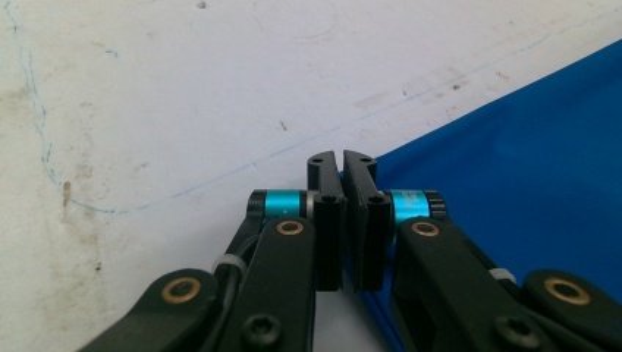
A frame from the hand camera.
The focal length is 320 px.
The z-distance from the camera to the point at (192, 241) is 11.3 centimetres.
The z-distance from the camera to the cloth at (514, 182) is 13.0 centimetres.
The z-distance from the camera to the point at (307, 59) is 16.8 centimetres.
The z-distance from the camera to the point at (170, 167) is 12.7 centimetres.
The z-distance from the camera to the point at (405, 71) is 17.1 centimetres.
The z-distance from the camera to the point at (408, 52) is 17.9 centimetres.
